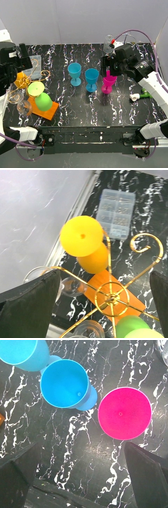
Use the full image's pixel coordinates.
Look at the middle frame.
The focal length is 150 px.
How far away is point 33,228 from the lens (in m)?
0.520

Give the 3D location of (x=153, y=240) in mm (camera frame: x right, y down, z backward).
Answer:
(275, -53, -570)

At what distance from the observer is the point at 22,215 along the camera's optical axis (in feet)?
1.488

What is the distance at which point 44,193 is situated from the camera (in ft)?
1.652

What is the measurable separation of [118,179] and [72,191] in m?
0.212

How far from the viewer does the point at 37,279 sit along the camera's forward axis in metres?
0.120

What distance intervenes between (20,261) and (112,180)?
51.3 centimetres

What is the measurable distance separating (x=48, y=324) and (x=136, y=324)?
7.33 inches

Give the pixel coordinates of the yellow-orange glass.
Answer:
[85,241]

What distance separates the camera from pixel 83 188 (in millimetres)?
724

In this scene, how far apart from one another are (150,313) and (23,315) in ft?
1.728

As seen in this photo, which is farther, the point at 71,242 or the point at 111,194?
the point at 111,194

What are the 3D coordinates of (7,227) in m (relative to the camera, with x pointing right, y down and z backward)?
(-0.195, -0.068, -0.422)

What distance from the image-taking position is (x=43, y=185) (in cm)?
48.8

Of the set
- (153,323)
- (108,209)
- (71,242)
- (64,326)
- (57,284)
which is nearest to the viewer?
(57,284)

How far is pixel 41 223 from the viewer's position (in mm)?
547

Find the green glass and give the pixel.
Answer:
(133, 327)

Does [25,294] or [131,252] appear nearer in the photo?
[25,294]

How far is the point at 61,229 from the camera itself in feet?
2.286
